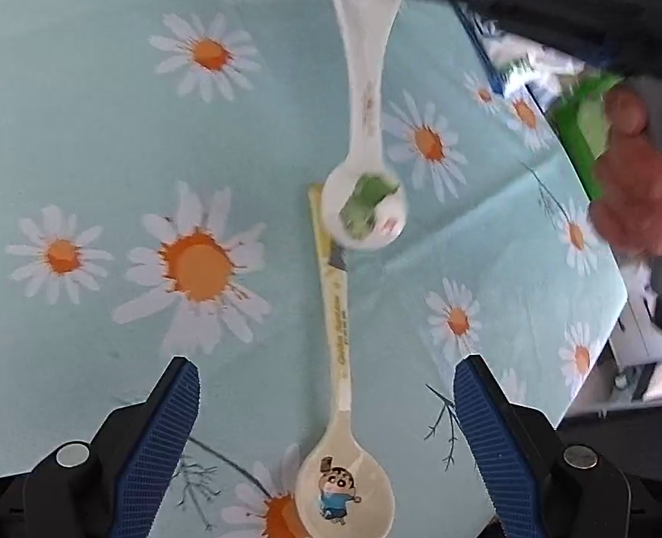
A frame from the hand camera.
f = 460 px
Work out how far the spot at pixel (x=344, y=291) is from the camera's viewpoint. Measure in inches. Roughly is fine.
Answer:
8 in
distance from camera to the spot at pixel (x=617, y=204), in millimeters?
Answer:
172 mm
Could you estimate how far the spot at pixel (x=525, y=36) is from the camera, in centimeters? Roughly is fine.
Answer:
18 cm
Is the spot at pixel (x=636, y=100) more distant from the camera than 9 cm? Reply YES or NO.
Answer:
YES
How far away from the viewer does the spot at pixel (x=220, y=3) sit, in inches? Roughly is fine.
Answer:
8 in
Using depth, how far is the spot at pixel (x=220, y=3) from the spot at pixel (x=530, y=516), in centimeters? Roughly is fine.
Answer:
25 cm
